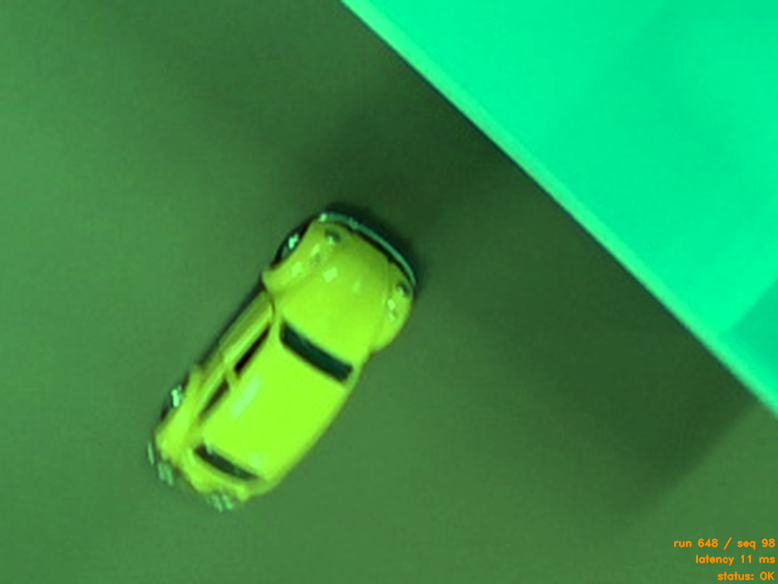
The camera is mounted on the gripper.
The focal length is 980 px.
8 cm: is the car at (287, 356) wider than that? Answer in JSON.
{"answer": false}
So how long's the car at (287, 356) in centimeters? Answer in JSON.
{"answer_cm": 11}
